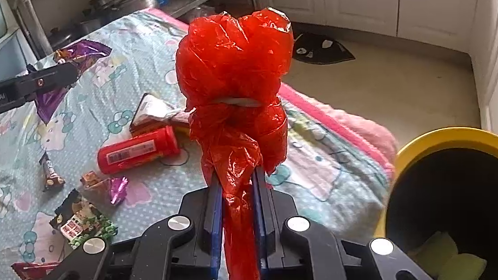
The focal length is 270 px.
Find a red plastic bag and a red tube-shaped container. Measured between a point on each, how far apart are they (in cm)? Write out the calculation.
Red plastic bag: pixel (230, 60), depth: about 12.0 cm
Red tube-shaped container: pixel (119, 157), depth: about 26.4 cm
Difference across the image: about 14.2 cm
Depth difference = 26.4 - 12.0 = 14.4 cm
Distance = sqrt(difference across the image^2 + depth difference^2) = sqrt(14.2^2 + 14.4^2) = 20.2 cm
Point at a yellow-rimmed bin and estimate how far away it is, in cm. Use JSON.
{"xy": [466, 183], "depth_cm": 27.4}
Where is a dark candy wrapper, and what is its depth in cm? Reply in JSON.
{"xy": [84, 52], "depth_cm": 20.8}
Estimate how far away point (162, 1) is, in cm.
117.7
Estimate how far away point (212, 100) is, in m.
0.12
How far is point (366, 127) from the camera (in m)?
0.27
